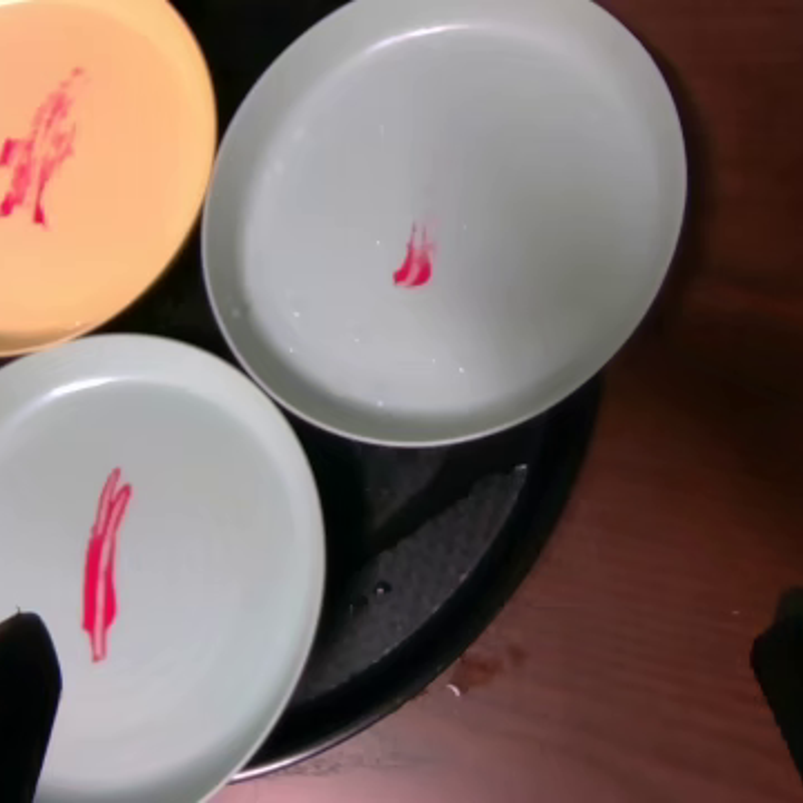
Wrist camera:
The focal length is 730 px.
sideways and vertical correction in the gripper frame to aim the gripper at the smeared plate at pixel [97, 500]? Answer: 11.7 cm to the left, then 8.5 cm down.
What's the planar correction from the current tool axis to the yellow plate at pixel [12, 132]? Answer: 17.2 cm to the left, then 4.6 cm up.
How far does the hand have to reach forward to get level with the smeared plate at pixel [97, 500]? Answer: 17.1 cm.
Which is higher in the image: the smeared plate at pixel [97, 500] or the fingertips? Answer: The smeared plate at pixel [97, 500].
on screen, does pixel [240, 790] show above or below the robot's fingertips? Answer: Below.
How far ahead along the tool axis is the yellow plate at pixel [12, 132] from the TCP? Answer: 27.1 cm.
